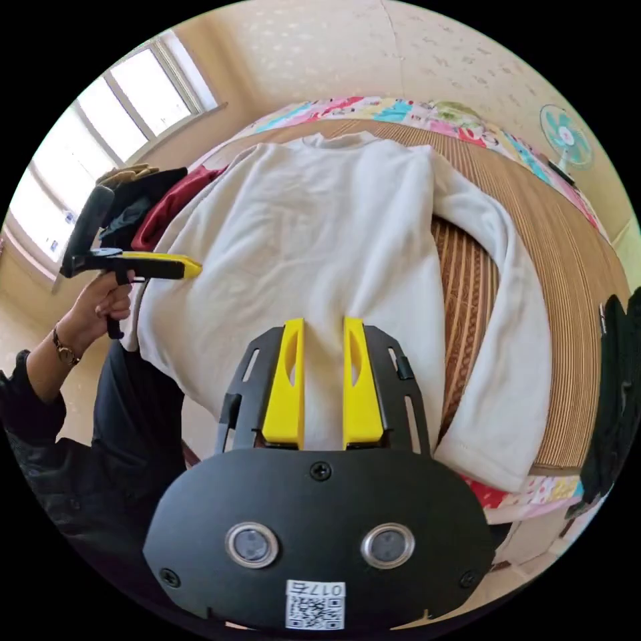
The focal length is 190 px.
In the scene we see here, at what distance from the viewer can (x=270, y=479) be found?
0.171 ft

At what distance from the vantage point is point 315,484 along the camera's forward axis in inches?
2.01
